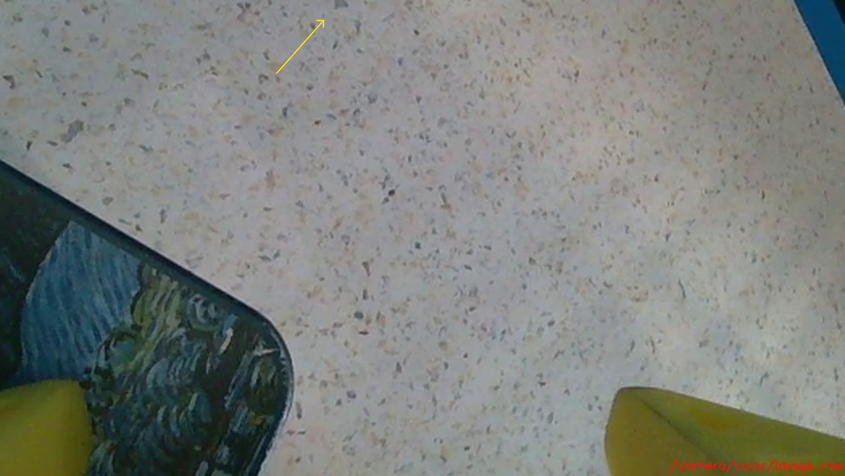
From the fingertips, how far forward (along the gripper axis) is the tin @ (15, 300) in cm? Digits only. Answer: 0.8
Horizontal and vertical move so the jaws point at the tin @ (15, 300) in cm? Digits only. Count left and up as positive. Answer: (5.0, 1.5)
